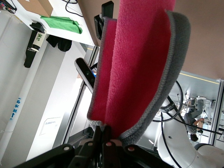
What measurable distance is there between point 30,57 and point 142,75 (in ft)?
8.958

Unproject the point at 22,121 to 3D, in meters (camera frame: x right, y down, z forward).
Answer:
(-1.574, 0.643, 2.347)

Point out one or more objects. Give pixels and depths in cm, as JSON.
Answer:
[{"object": "folded towel", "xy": [136, 70], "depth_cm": 15.0}]

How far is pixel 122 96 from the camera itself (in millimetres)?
153

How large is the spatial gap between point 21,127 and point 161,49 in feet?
9.364

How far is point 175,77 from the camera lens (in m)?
0.132

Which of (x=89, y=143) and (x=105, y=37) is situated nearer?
(x=89, y=143)

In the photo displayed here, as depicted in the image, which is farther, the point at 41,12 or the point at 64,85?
the point at 64,85

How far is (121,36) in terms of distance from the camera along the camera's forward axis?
0.151 meters

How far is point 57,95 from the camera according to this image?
2.672 metres

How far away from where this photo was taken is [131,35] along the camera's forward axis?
0.149 m

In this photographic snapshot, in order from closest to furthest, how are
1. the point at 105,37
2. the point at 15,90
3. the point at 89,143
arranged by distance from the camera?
the point at 89,143
the point at 105,37
the point at 15,90

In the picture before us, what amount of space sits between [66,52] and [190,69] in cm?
215.5

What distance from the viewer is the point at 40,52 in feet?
7.989

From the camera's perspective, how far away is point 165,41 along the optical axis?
0.141 metres

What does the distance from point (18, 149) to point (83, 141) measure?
2.899 meters

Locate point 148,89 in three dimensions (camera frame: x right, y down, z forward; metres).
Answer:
(0.039, 0.005, 0.149)

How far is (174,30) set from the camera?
0.131m
